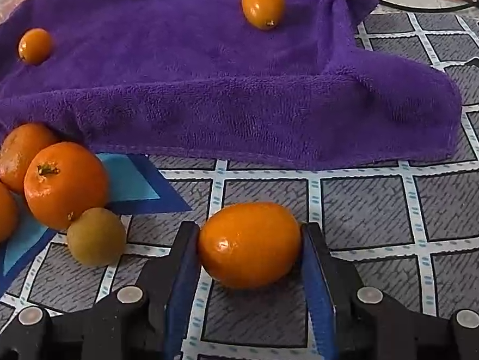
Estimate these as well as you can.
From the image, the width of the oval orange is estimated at 34 mm.
